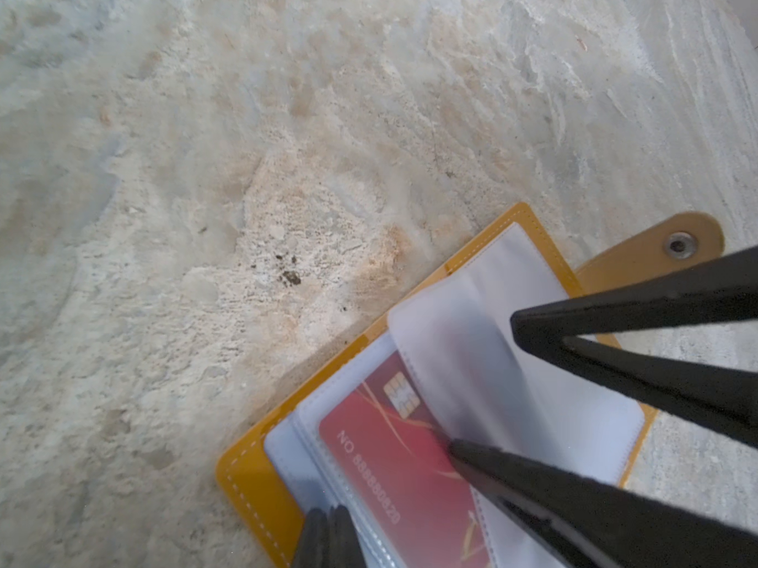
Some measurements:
Looking at the red credit card seen at (x=383, y=437), you'd find the gripper off to the left in this shot.
Left/right direction to push the yellow cover seen at (x=247, y=476) to the red credit card seen at (x=383, y=437): right.
